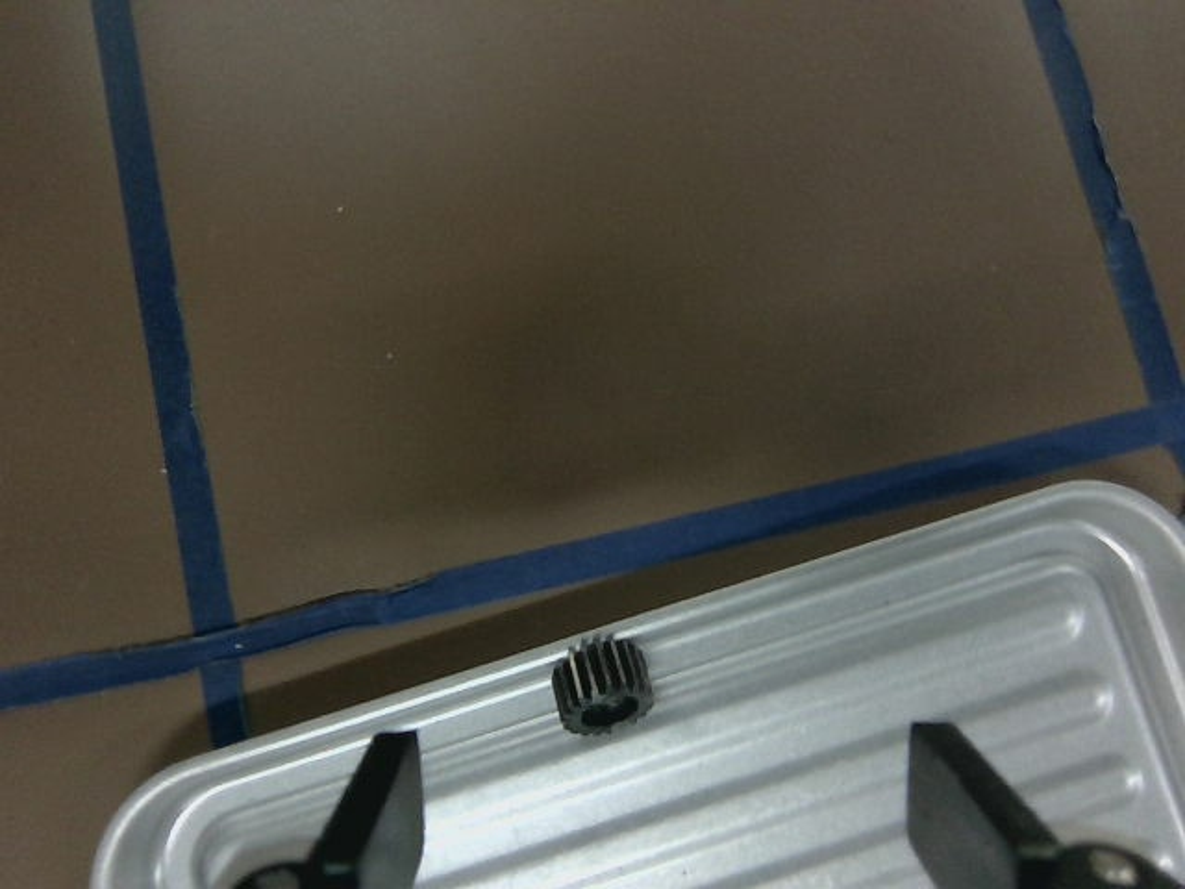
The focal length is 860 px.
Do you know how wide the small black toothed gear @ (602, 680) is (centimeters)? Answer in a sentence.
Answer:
The width across the small black toothed gear @ (602, 680) works out to 2.1 centimeters.
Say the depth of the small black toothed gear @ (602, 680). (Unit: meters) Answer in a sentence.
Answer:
In this image, the depth of the small black toothed gear @ (602, 680) is roughly 0.189 meters.
